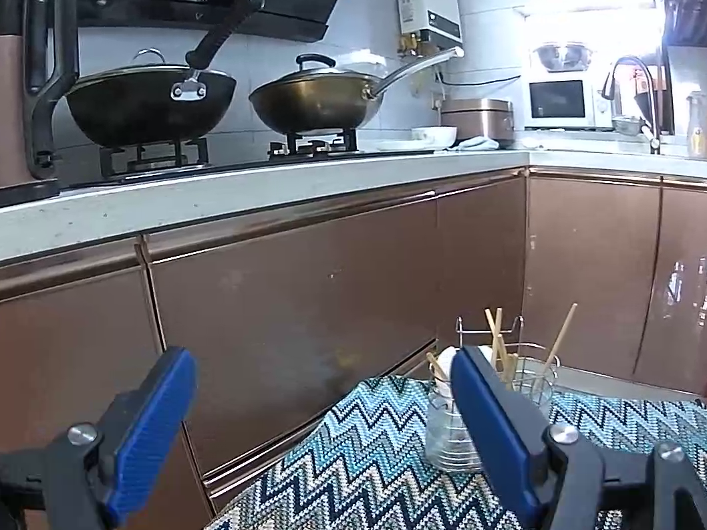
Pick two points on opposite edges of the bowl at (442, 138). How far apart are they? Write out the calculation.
Real size ≈ 16.6 cm
Edge pixels: (412, 137), (456, 137)
Apparent size = 456 - 412 = 44 px
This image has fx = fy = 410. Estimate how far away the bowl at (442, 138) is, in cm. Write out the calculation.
Depth = focal length * real size / apparent size = 410 * 16.6 / 44 = 154.7 cm
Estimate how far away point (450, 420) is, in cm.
38.9
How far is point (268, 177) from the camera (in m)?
0.483
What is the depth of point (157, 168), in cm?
62.0
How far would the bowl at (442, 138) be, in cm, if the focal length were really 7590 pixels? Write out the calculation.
Depth = focal length * real size / apparent size = 7590 * 16.6 / 44 = 2863.5 cm
